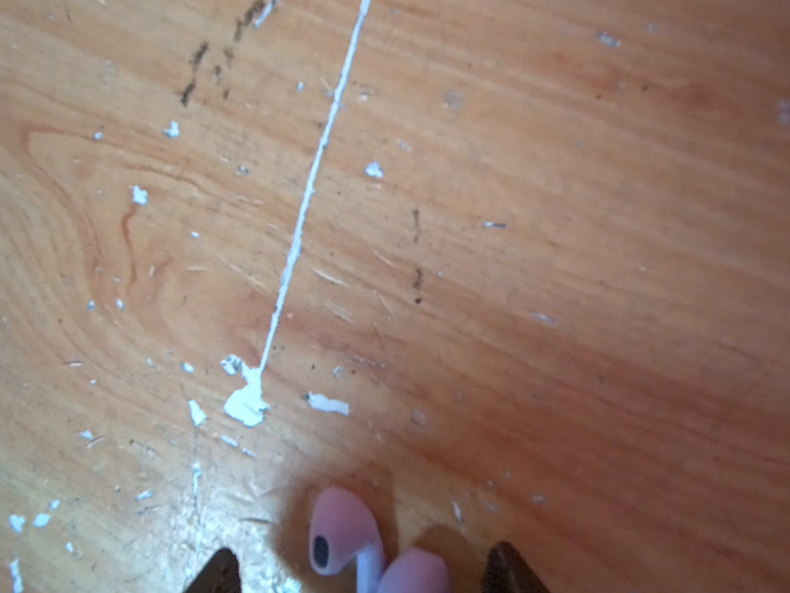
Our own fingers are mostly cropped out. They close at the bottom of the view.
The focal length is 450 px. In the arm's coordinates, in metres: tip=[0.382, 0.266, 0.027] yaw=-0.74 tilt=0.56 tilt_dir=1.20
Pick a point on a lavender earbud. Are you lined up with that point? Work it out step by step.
Lavender earbud: at (345, 538)
Where the gripper would land: (361, 563)
Gap right in the picture ~ -0.003 m
Gap up in the picture ~ 0.007 m
Picture right, in the arm's axes = (cos(yaw), sin(yaw)) = (cos(-0.74), sin(-0.74)) = (0.738, -0.674)
Picture up, in the arm's axes = (-sin(yaw), cos(yaw)) = (0.674, 0.738)
Move = gap right * picture right + gap up * picture up = -0.003 * (0.738, -0.674) + 0.007 * (0.674, 0.738) = (0.003, 0.007) m
New position = tip + move = (0.382, 0.266) + (0.003, 0.007) = (0.385, 0.273) m
Distance to move = sqrt(0.003**2 + 0.007**2) = 0.008 m
Lined up (within 0.02 m)? 0.008 < 0.02, so yes
